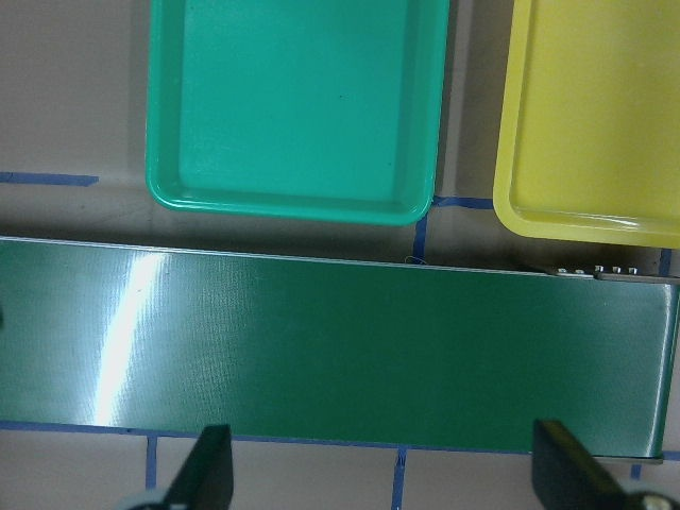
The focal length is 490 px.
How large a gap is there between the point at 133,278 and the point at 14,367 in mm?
124

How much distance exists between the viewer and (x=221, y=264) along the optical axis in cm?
39.4

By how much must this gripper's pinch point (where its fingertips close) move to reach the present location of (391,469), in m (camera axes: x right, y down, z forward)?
(0.037, 0.153, 0.327)

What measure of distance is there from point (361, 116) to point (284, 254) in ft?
0.48

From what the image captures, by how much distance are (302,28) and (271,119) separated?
84 millimetres

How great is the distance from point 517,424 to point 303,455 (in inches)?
8.11

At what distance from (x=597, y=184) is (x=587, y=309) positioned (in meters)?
0.13

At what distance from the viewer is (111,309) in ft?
1.30

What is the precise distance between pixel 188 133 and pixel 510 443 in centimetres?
38.9

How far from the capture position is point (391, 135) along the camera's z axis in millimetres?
451

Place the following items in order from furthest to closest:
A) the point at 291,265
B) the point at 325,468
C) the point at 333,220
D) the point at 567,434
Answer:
the point at 325,468, the point at 333,220, the point at 291,265, the point at 567,434

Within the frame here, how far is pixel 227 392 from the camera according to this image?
0.41 m

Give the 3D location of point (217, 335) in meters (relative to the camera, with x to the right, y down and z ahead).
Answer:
(-0.101, 0.065, 0.402)

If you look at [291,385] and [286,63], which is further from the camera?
[286,63]

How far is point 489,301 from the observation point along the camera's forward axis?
0.40 meters

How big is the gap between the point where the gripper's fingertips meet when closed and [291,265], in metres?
0.24

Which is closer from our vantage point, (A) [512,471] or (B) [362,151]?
(B) [362,151]

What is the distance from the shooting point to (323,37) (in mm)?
440

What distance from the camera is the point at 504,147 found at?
16.79 inches

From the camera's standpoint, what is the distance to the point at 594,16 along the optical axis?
17.34 inches

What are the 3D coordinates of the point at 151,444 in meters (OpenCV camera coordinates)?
(-0.186, 0.185, 0.482)

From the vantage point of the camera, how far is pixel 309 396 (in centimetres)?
40.8

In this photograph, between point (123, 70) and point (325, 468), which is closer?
point (123, 70)

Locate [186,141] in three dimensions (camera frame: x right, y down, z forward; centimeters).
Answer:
(-14.1, -10.3, 44.8)

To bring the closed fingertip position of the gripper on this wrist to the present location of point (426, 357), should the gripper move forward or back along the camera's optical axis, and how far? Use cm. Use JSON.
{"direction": "forward", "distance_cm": 24.5}

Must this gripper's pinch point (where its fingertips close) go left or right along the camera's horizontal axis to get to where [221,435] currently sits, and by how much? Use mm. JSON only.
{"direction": "left", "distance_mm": 45}

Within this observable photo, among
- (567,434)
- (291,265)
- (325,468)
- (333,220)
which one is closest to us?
(567,434)
